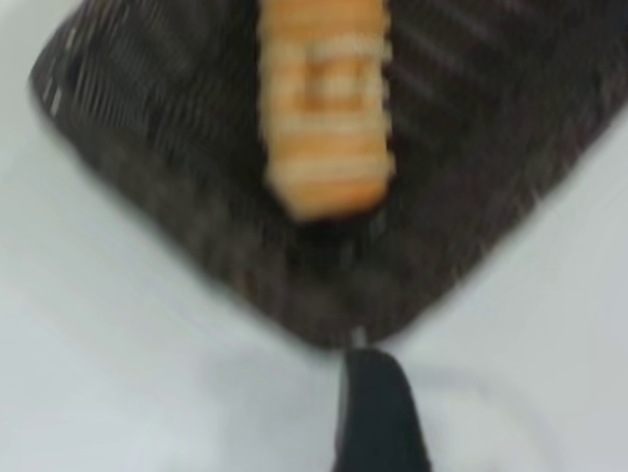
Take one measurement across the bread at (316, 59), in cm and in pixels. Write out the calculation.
Physical size ≈ 6.1 cm
Edges: (259, 61), (389, 57)
Size in the image = √((389 - 259)² + (61 - 57)²) = 130 px
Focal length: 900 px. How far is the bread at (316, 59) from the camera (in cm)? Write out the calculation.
Distance from the camera = focal length · physical size / size in the image = 900 · 6.1 / 130 = 42.2 cm
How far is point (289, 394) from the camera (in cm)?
45.1
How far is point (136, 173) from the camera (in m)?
0.379
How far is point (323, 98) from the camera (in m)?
0.405
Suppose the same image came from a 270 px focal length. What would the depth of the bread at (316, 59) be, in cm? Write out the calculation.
Distance from the camera = focal length · physical size / size in the image = 270 · 6.1 / 130 = 12.7 cm
